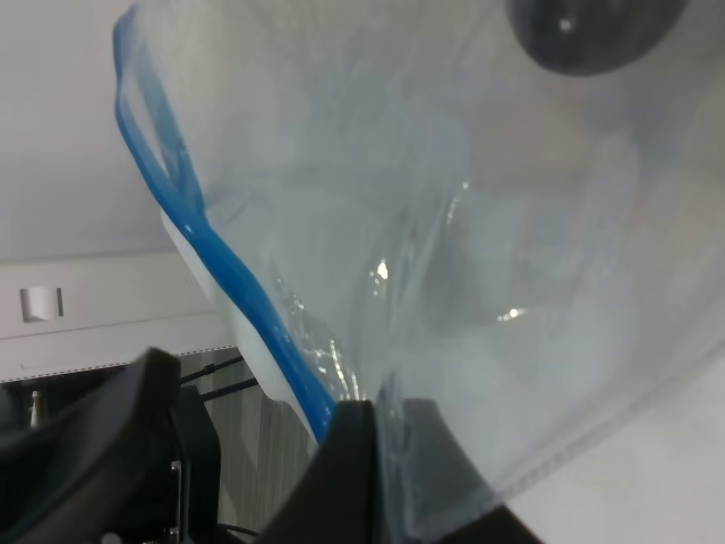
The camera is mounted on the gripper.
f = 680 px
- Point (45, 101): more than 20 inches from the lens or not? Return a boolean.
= true
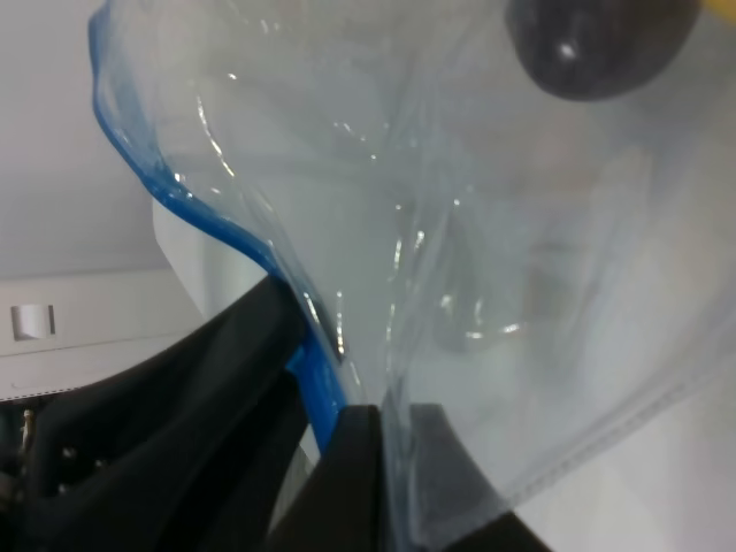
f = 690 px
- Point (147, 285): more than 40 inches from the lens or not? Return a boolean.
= true
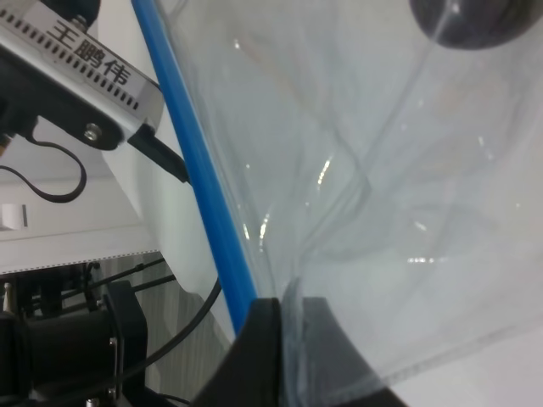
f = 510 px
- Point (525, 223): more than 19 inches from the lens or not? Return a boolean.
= false
